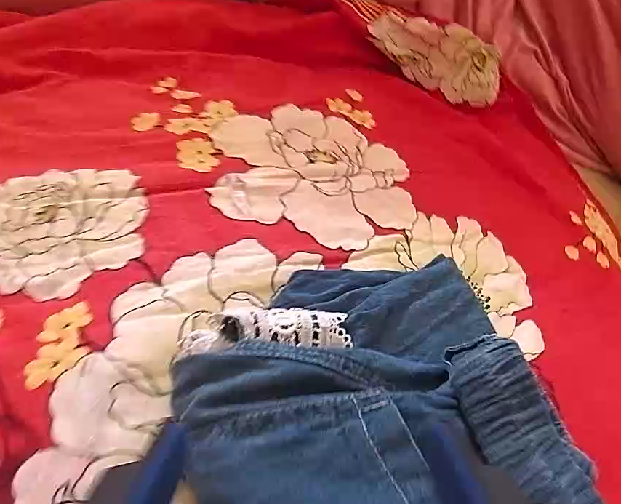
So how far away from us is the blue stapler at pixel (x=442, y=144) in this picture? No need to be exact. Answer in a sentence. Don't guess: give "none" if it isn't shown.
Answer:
none
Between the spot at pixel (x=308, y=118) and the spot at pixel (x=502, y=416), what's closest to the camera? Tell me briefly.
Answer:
Going with the spot at pixel (x=502, y=416).
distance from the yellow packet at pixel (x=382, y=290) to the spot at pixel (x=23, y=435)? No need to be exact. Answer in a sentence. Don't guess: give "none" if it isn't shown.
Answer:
none
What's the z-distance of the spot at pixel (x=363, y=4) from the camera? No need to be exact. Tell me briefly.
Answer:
Depth: 47 centimeters.
